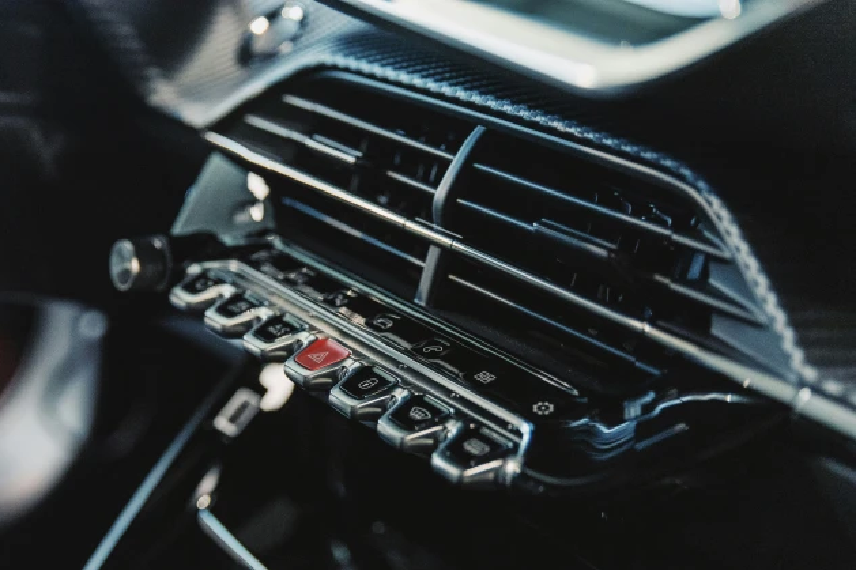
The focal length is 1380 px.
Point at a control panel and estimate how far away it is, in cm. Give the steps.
Position in the image: (438, 380)
Endpoints: (177, 286), (687, 457)
Size in the image = √((687 − 177)² + (457 − 286)²) = 538 px
Actual size ≈ 22.3 cm
Distance = focal length × actual size ÷ size in the image = 1380 × 22.3 ÷ 538 = 57.2 cm
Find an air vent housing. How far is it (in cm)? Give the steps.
Position in the image: (504, 221)
Endpoints: (230, 119), (777, 339)
Size in the image = √((777 − 230)² + (339 − 119)²) = 590 px
Actual size ≈ 25.0 cm
Distance = focal length × actual size ÷ size in the image = 1380 × 25.0 ÷ 590 = 58.5 cm
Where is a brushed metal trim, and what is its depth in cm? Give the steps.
Position in the image: (377, 350)
Endpoints: (203, 263), (530, 437)
Size in the image = √((530 − 203)² + (437 − 263)²) = 370 px
Actual size ≈ 16.0 cm
Distance = focal length × actual size ÷ size in the image = 1380 × 16.0 ÷ 370 = 59.7 cm
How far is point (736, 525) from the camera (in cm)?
58.7
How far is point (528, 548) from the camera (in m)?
0.642
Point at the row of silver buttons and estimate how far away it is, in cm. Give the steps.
Position in the image: (374, 408)
Endpoints: (181, 283), (505, 474)
Size in the image = √((505 − 181)² + (474 − 283)²) = 376 px
Actual size ≈ 15.4 cm
Distance = focal length × actual size ÷ size in the image = 1380 × 15.4 ÷ 376 = 56.5 cm
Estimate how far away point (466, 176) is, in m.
0.585
